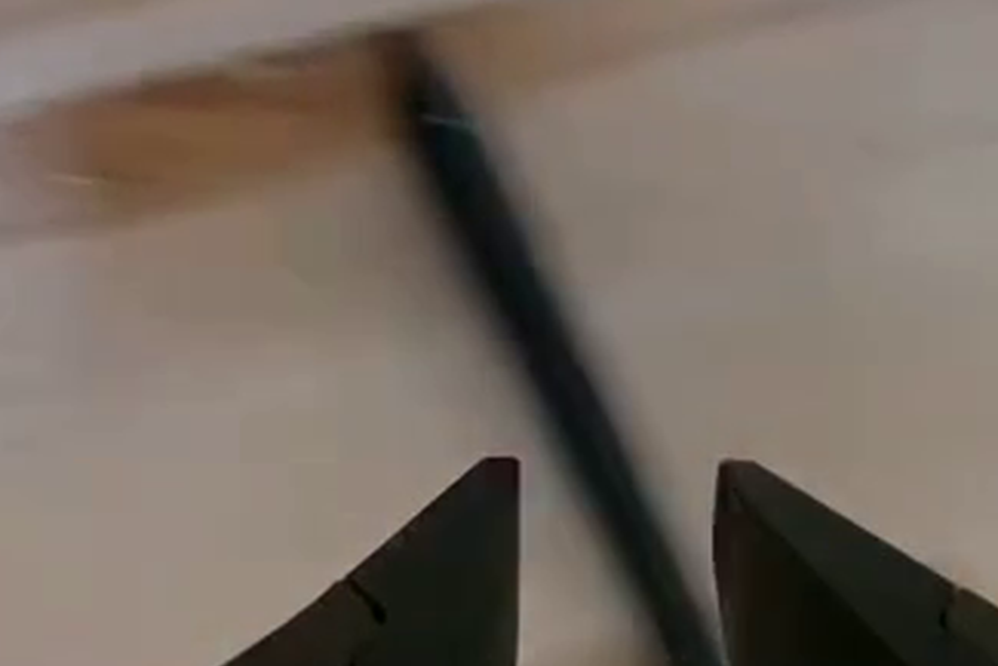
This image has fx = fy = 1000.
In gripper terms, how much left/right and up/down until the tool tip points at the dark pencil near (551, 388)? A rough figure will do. left: 1 centimetre, then up: 0 centimetres
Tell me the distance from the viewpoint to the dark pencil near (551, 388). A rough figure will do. approx. 13 centimetres
